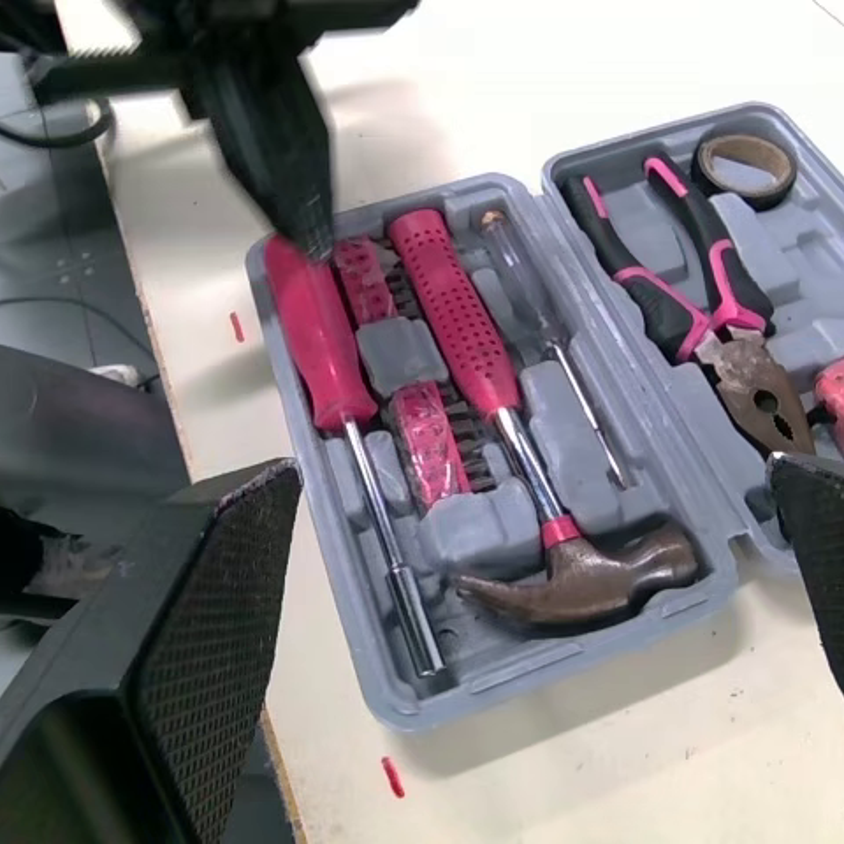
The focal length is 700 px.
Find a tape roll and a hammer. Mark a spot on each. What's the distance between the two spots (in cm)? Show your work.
Tape roll: pixel (753, 167), depth ≈ 30.5 cm
Hammer: pixel (589, 588), depth ≈ 21.0 cm
Difference in the image plane ≈ 18.7 cm
Depth difference = 30.5 - 21.0 = 9.5 cm
Distance = √(difference in the image plane² + depth difference²) = √(18.7² + 9.5²) = 21.0 cm
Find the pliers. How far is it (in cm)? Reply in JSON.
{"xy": [723, 338], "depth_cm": 26.1}
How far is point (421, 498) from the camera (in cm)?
23.1
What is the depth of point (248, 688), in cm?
8.0
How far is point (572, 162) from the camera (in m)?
0.30
